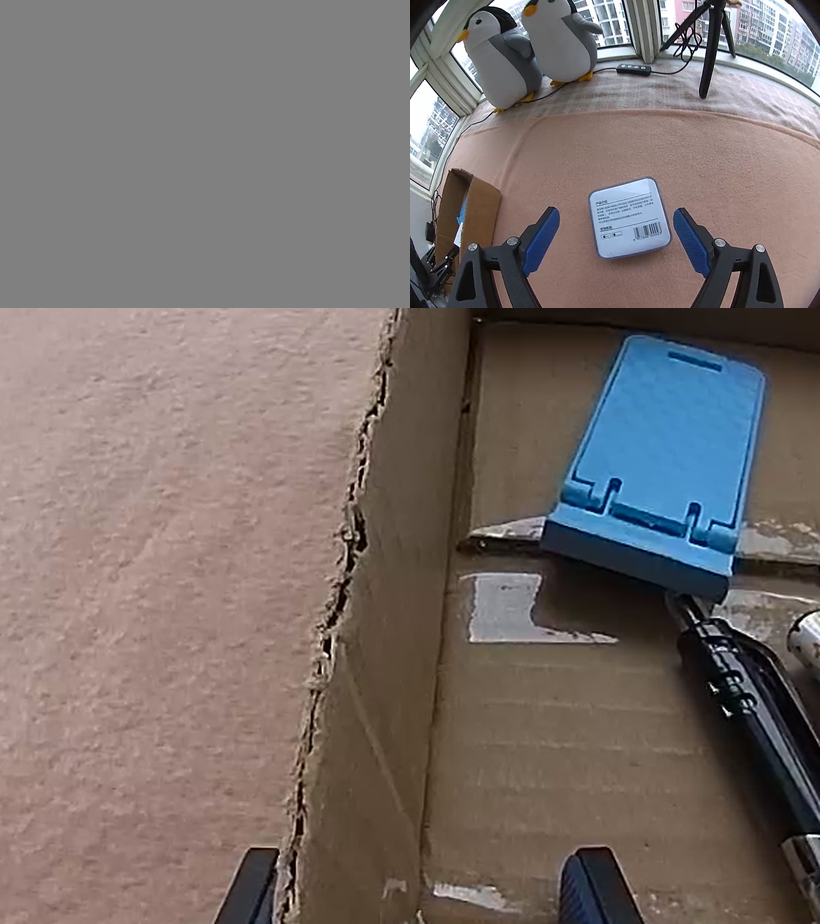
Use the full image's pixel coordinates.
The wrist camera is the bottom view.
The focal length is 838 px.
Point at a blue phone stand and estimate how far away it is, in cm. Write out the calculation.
Location: (661, 463)
Edge pixels: (583, 436), (747, 491)
Size in the image = sqrt((747 - 583)**2 + (491 - 436)**2) = 173 px
Actual size ~ 3.6 cm
Depth = focal length * actual size / size in the image = 838 * 3.6 / 173 = 17.4 cm
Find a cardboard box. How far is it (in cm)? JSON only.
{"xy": [383, 566], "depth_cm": 10.5}
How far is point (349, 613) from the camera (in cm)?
9.0
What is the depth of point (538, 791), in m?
0.139
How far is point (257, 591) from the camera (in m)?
0.168
